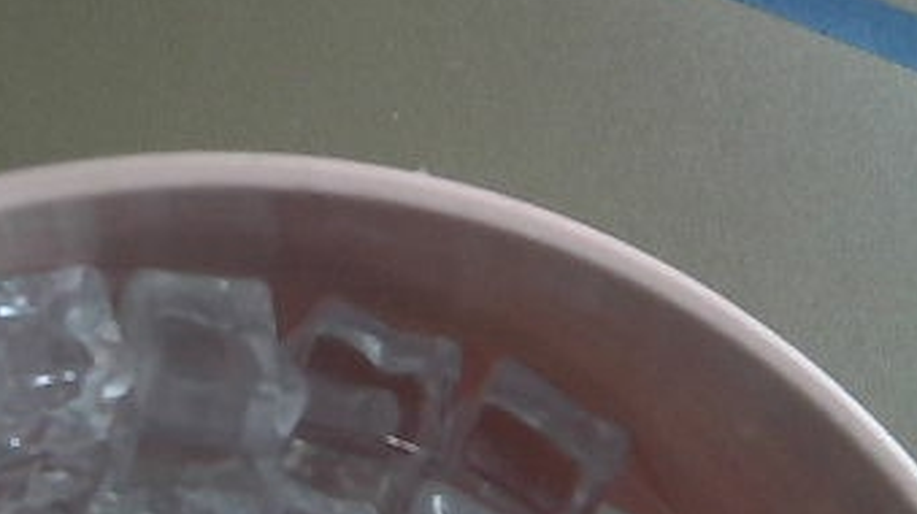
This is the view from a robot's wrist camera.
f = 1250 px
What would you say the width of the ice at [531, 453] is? 2.4 centimeters
